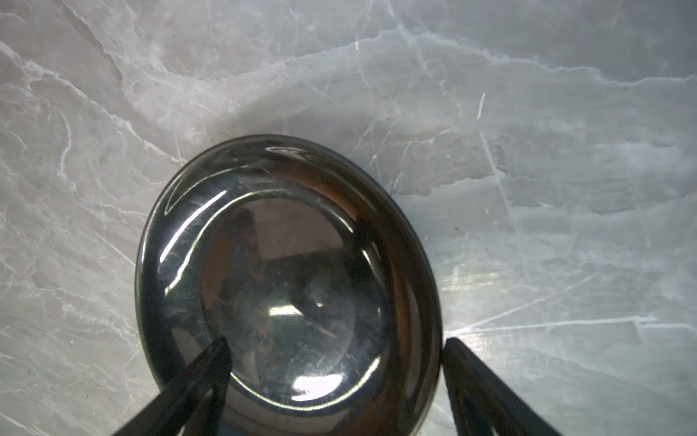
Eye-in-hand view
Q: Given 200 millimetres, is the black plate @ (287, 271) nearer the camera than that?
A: yes
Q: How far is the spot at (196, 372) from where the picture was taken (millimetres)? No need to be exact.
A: I'd say 74 millimetres.
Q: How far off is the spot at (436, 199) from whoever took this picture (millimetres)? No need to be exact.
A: The depth is 130 millimetres.
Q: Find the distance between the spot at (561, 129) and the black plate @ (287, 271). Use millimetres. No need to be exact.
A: About 153 millimetres.
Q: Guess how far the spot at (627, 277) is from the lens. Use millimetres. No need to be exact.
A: It's roughly 119 millimetres from the lens.
